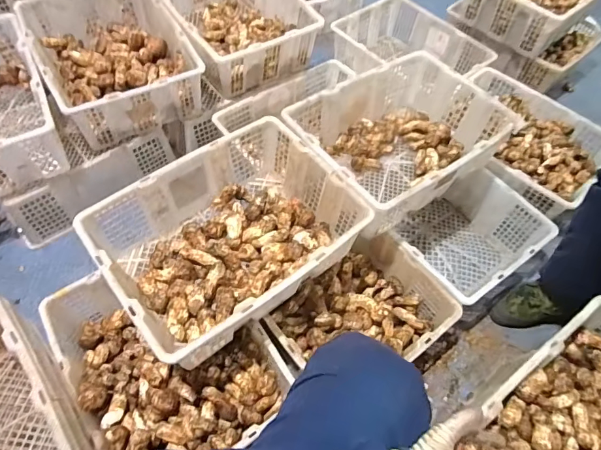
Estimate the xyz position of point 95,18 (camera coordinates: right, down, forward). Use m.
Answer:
(-0.644, -0.647, 1.334)

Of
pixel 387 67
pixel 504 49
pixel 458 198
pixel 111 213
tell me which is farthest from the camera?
pixel 504 49

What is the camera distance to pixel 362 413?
52.6cm

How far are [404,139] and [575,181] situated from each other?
1.626ft

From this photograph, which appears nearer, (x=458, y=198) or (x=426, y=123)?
(x=426, y=123)

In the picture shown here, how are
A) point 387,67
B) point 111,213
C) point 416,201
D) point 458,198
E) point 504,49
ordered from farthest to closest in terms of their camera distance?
1. point 504,49
2. point 458,198
3. point 387,67
4. point 416,201
5. point 111,213

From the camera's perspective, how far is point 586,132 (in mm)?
1300

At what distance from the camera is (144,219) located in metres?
0.933

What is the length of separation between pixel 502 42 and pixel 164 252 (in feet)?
4.502

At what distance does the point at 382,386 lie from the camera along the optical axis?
54.9 cm

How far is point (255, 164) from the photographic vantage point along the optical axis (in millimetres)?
1078

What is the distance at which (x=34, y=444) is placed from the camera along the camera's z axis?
0.777m

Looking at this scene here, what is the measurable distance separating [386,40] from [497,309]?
116.4cm

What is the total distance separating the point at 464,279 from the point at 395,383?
0.643m

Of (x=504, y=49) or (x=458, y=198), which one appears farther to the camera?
(x=504, y=49)

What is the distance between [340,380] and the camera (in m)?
0.552

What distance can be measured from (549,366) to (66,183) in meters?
1.183

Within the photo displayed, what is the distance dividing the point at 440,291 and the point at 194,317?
536 millimetres

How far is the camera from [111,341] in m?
0.921

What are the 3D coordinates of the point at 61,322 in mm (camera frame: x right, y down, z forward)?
(-517, 211, 929)

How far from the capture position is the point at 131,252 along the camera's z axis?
95.0 cm

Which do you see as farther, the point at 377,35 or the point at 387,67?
the point at 377,35

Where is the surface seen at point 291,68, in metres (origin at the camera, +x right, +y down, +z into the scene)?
(-0.030, -0.490, 1.330)
